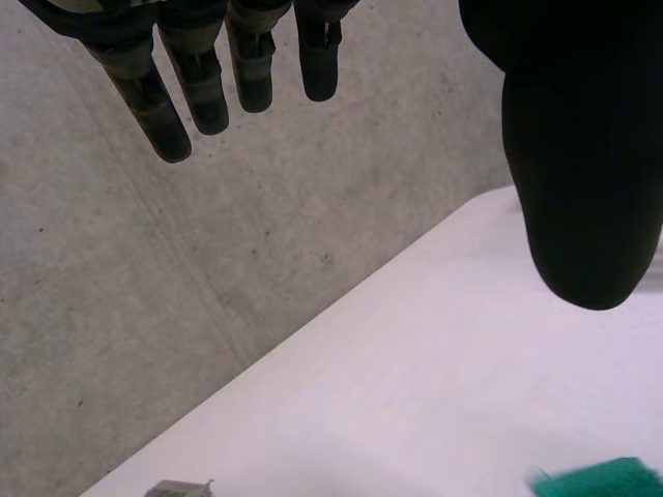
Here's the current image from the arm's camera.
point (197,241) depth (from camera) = 61.7 cm
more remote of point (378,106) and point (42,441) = Point (378,106)
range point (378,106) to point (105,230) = 55.5 cm
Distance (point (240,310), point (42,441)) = 29.5 cm
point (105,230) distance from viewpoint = 55.3 cm
